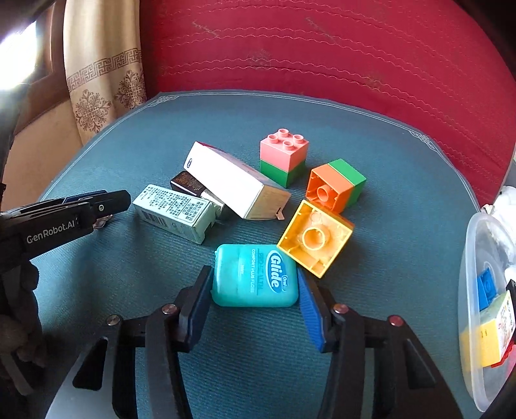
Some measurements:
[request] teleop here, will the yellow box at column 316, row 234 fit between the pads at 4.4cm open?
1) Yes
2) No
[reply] 1
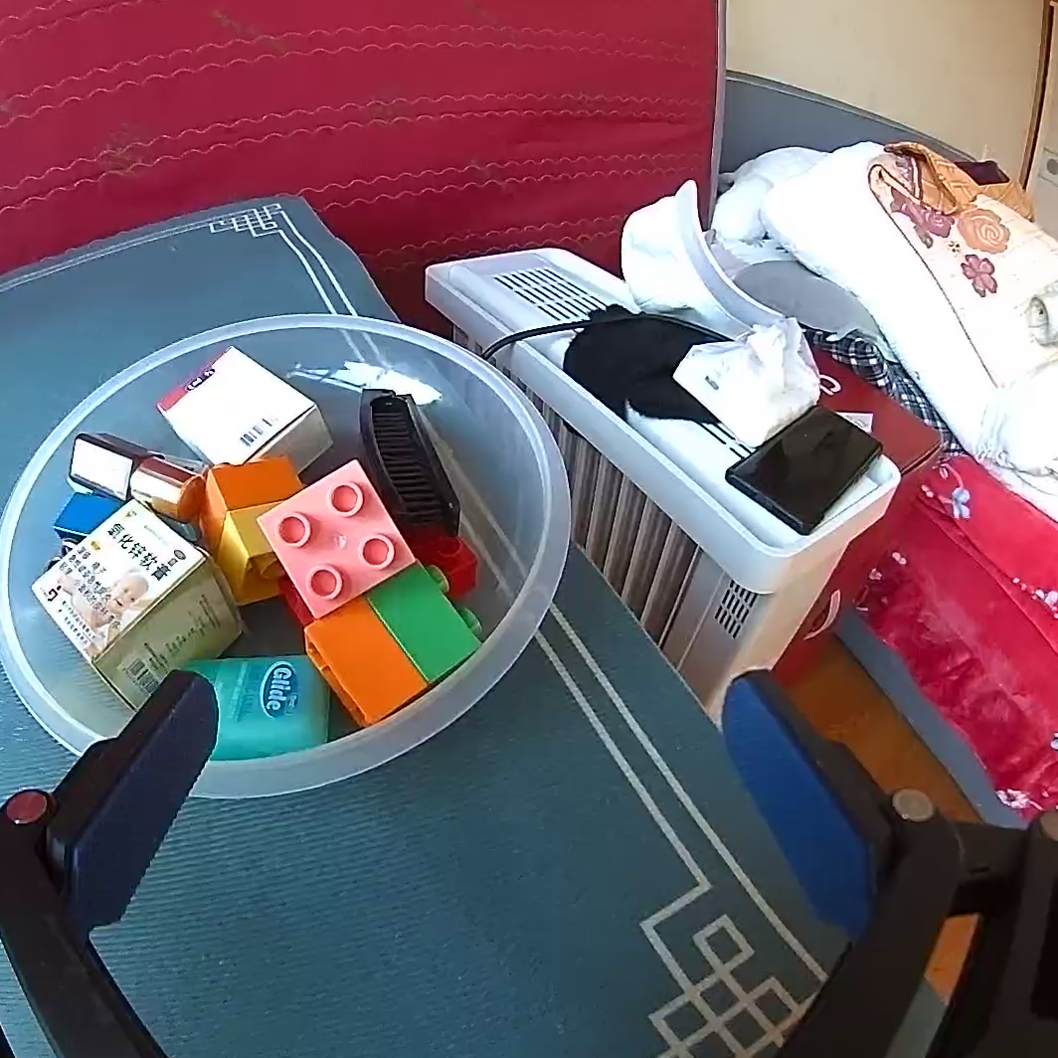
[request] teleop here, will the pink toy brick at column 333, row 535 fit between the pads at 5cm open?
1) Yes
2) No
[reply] 1
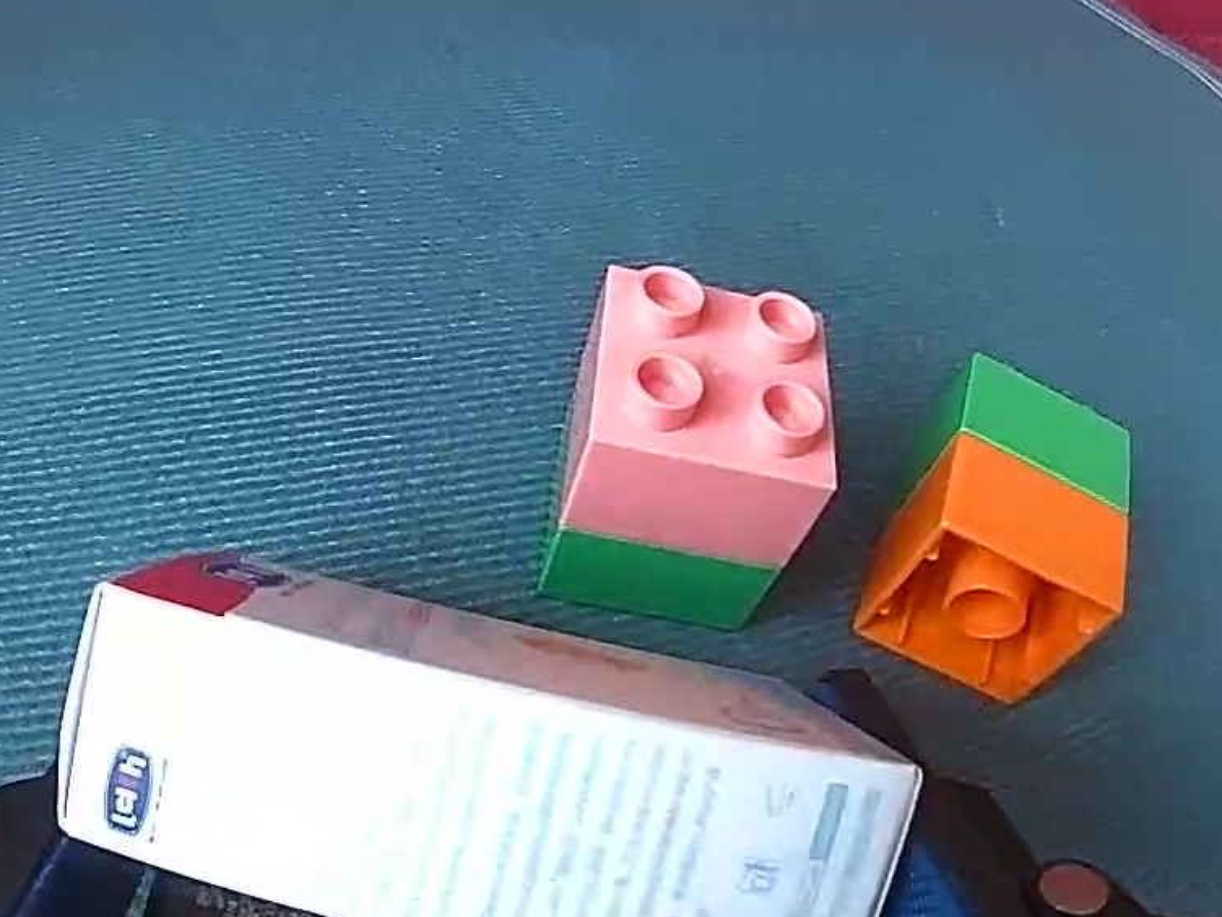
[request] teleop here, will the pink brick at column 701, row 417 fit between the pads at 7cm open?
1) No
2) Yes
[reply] 2
